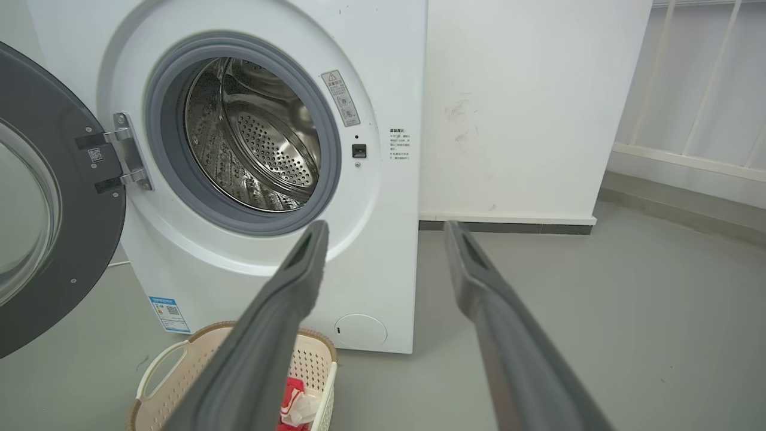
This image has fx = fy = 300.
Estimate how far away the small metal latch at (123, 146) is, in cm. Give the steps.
Actual span ~ 11.5 cm
Opposite edges: (113, 116), (135, 182)
Span in pixels = sqrt((135 - 113)**2 + (182 - 116)**2) = 70 px
Depth = focal length * actual span / span in pixels = 300 * 11.5 / 70 = 49.3 cm
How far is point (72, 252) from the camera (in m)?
0.45
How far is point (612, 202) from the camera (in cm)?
133.9
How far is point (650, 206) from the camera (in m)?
1.25
